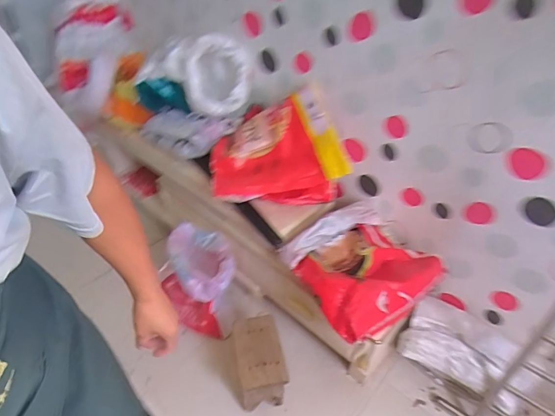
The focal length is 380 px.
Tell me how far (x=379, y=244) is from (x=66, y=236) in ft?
3.970

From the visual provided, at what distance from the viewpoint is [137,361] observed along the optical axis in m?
1.304

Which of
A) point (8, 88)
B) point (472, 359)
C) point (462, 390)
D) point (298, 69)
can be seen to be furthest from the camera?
point (298, 69)

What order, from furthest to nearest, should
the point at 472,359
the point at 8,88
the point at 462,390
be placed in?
1. the point at 462,390
2. the point at 472,359
3. the point at 8,88

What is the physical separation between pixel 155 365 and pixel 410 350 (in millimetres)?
852

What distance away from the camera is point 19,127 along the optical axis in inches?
9.54

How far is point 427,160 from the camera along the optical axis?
1.244 meters

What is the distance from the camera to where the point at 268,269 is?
4.605 feet

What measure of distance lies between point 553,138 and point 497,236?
34.6 centimetres

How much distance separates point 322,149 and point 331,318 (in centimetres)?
55.5

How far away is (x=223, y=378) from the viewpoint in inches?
51.64

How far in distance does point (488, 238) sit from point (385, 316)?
1.433 feet

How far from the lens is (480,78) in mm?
1154

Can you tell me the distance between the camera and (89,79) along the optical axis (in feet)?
6.016

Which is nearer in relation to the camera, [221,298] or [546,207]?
[546,207]

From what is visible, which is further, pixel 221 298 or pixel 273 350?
pixel 221 298

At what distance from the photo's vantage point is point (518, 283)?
4.019 feet

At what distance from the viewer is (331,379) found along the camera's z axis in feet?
4.399

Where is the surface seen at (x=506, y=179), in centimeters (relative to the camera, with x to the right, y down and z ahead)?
(66.1, -8.3, 110.6)

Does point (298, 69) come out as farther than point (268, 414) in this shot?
Yes

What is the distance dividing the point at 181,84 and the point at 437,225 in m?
1.083

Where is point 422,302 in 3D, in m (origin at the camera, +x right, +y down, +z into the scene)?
(0.516, 0.337, 1.359)

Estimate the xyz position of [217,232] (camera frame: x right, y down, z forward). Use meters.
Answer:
(-0.242, 0.100, 1.542)
